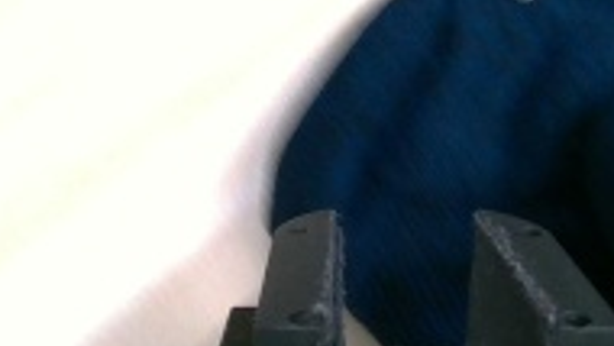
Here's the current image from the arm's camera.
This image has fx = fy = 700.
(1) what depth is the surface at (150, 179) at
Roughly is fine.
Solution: 16 centimeters.
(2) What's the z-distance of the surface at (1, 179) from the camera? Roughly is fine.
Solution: Roughly 16 centimeters.
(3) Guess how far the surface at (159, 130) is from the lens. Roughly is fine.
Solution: It's 16 centimeters away.
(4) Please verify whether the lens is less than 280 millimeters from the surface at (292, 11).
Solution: yes
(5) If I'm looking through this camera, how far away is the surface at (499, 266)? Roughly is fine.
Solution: It's 9 centimeters away.
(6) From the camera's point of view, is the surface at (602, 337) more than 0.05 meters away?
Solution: yes
